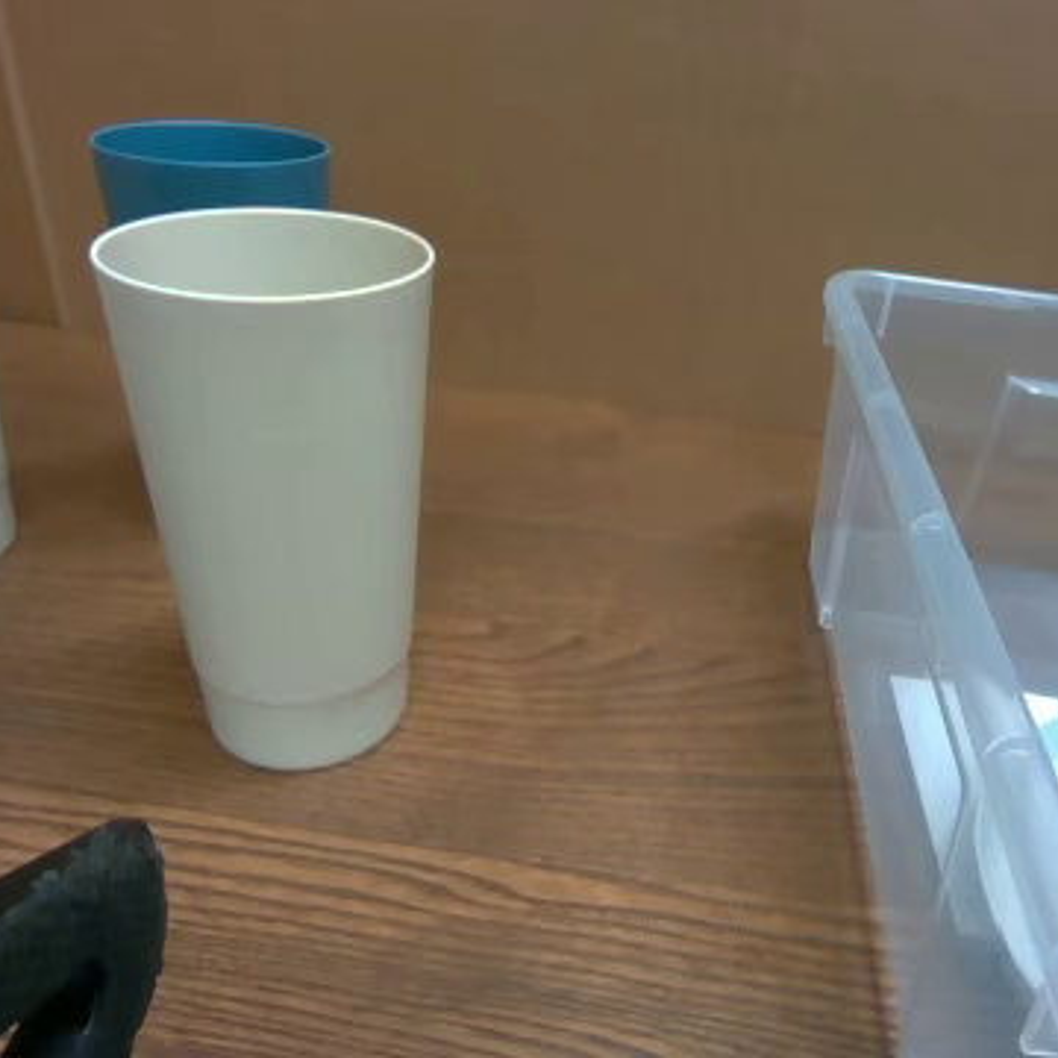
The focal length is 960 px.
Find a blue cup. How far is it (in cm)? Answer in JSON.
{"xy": [174, 166], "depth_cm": 34.3}
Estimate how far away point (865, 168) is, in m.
0.533
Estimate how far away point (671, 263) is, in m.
0.571
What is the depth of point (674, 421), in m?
0.607
